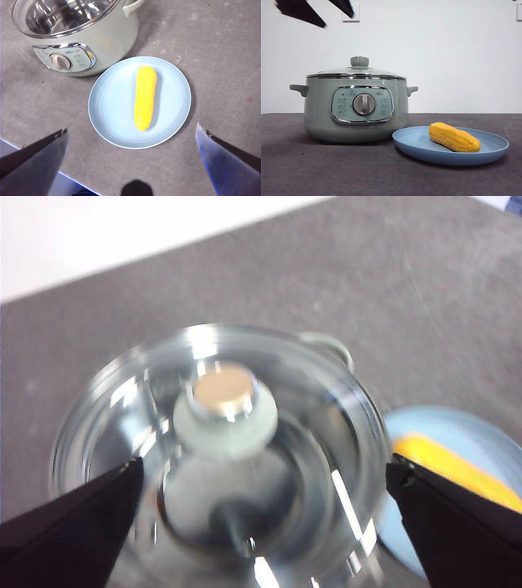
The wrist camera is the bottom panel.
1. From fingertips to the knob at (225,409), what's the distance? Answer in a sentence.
From the end effector fingertips to the knob at (225,409) it is 98 mm.
